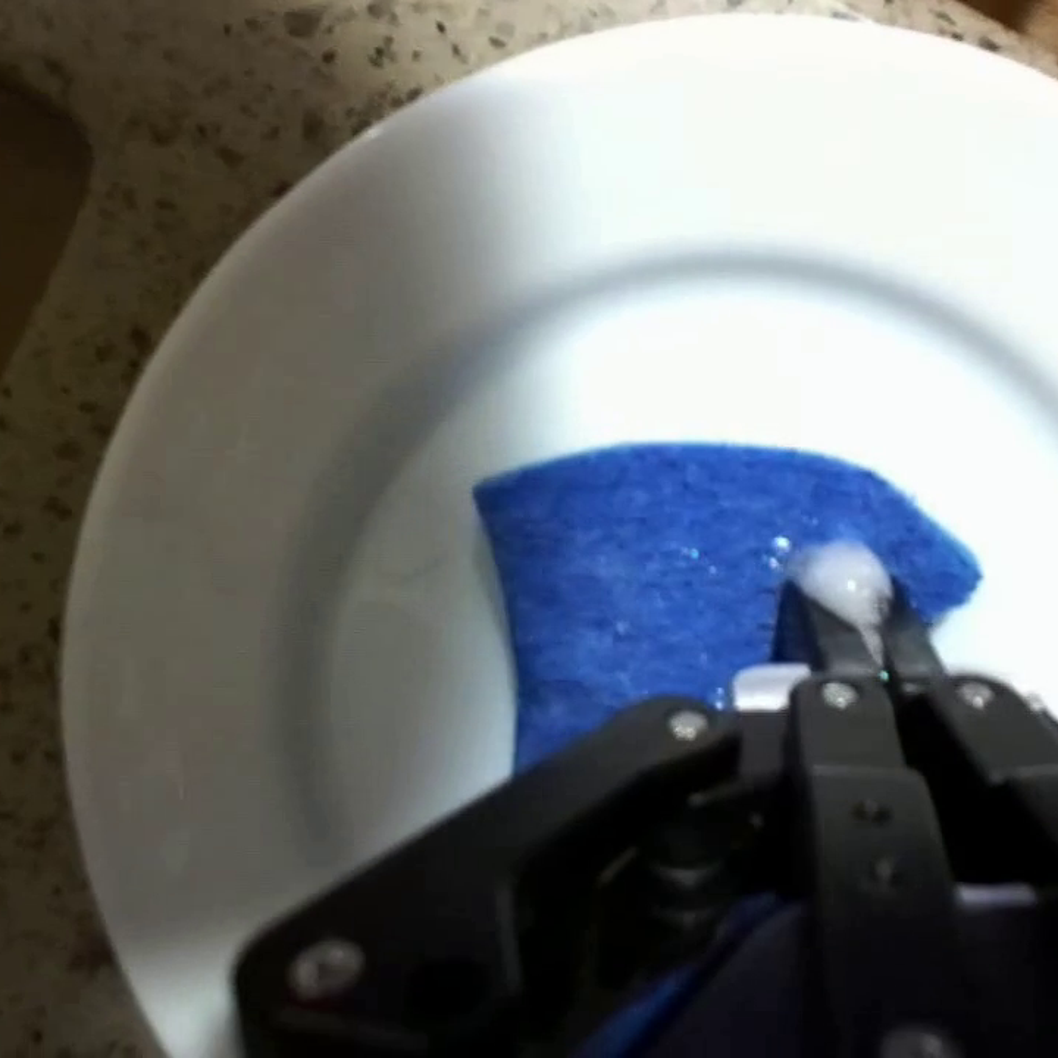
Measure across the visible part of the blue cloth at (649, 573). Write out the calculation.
Real size ≈ 6.8 cm
Edges: (506, 625), (893, 485)
Size in the image = √((893 − 506)² + (625 − 485)²) = 412 px
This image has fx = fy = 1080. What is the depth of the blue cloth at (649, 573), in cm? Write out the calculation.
Depth = focal length × real size ÷ size in the image = 1080 × 6.8 ÷ 412 = 17.8 cm
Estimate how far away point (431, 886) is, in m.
0.094
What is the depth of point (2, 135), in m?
0.338
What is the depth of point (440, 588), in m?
0.183
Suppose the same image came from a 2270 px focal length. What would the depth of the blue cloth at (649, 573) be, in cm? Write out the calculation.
Depth = focal length × real size ÷ size in the image = 2270 × 6.8 ÷ 412 = 37.5 cm
